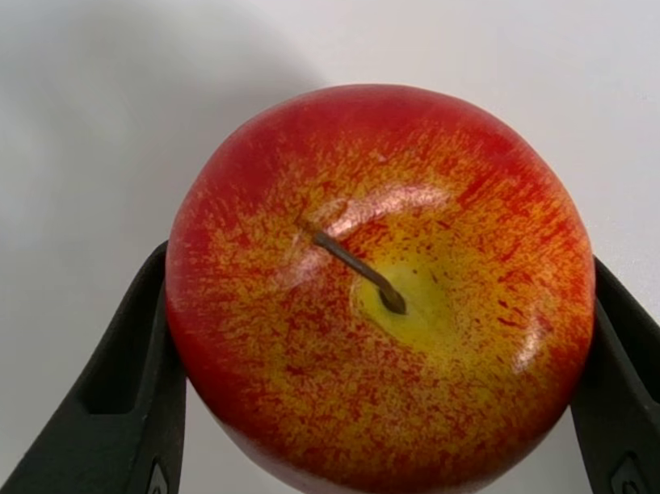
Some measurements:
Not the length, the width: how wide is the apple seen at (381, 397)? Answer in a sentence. The breadth of the apple seen at (381, 397) is about 2.7 inches.
